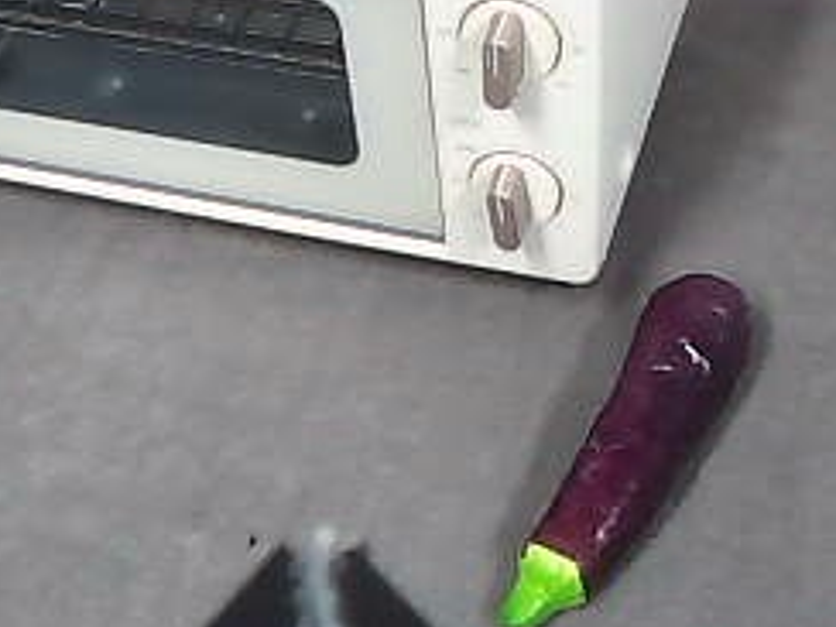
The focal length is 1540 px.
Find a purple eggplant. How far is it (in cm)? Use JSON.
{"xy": [686, 358], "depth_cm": 58.2}
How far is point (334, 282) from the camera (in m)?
0.68
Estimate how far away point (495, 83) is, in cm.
54.1
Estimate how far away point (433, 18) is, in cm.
54.3
